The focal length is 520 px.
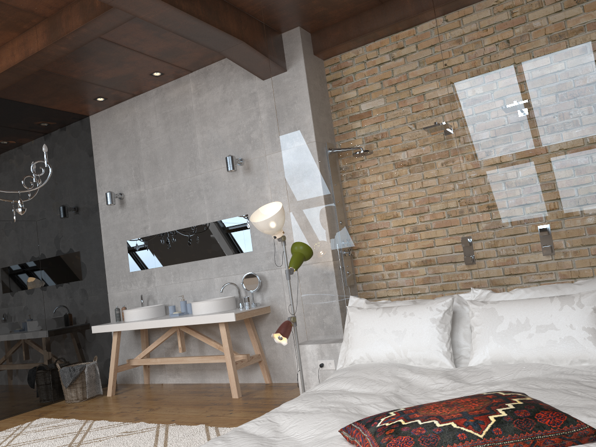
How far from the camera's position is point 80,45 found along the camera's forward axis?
427 centimetres

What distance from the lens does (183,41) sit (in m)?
4.91

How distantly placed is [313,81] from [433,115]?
1.04 meters

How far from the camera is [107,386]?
6.17 metres

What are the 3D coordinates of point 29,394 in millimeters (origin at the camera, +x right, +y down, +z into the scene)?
(-2792, 1782, 5365)

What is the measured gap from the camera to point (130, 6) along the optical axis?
3653 mm

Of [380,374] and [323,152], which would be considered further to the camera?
[323,152]

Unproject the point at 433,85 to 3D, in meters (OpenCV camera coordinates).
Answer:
(0.95, -0.96, 3.62)

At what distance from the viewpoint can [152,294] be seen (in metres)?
5.97

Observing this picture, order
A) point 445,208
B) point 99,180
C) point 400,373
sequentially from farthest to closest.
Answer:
1. point 99,180
2. point 445,208
3. point 400,373

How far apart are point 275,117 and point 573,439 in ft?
13.2

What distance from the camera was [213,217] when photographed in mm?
5486

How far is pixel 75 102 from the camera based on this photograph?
19.9 feet

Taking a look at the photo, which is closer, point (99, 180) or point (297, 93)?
point (297, 93)

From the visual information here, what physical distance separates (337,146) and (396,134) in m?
0.48

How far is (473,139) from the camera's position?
347 centimetres

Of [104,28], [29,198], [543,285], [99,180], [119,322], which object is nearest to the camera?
[543,285]

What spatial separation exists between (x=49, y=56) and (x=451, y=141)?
133 inches

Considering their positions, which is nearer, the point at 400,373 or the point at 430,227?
the point at 400,373

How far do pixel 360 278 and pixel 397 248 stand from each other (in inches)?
14.8

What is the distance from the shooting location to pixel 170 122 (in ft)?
19.1

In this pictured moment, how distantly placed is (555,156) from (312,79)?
1.90 m

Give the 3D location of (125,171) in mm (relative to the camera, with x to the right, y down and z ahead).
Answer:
(-2079, -628, 6218)
